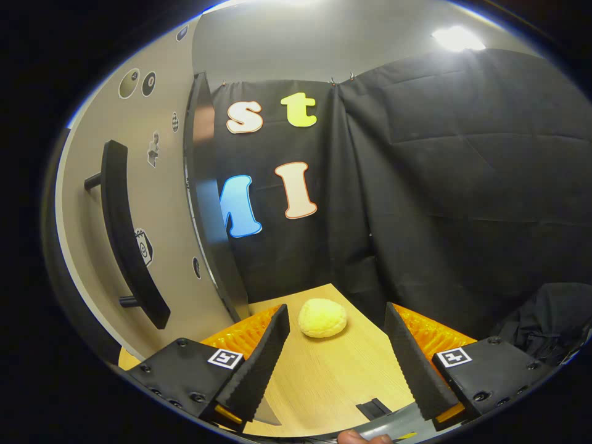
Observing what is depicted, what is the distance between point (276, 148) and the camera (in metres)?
0.944

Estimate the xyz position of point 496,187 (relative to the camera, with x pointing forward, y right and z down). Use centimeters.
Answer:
(42.0, 69.4, -15.4)

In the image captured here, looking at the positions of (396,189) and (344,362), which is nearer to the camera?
(344,362)

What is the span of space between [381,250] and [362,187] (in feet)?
1.241

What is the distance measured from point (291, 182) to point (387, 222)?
522 mm

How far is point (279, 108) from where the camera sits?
93.0 centimetres

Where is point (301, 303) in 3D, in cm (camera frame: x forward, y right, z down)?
(85.7, 1.1, 43.2)

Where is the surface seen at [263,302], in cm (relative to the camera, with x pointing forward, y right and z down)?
(94.0, -18.3, 46.3)

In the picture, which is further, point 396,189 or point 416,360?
point 396,189

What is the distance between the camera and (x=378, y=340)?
496mm

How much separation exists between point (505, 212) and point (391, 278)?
0.665m

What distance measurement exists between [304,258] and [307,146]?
2.213 feet

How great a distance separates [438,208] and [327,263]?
2.165 ft

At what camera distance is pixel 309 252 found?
102.4cm

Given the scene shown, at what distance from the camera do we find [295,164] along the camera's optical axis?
977 millimetres

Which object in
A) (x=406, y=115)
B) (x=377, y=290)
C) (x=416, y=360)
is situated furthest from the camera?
(x=377, y=290)

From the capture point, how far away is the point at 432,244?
71.1 cm

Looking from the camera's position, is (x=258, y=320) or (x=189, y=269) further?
(x=189, y=269)

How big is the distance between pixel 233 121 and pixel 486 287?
149.1cm

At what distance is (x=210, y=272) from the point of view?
413 mm

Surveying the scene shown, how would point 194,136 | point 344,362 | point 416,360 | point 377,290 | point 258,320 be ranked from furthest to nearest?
point 377,290 → point 344,362 → point 194,136 → point 258,320 → point 416,360

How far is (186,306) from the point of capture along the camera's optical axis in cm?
24.6

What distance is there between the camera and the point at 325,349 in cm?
52.6
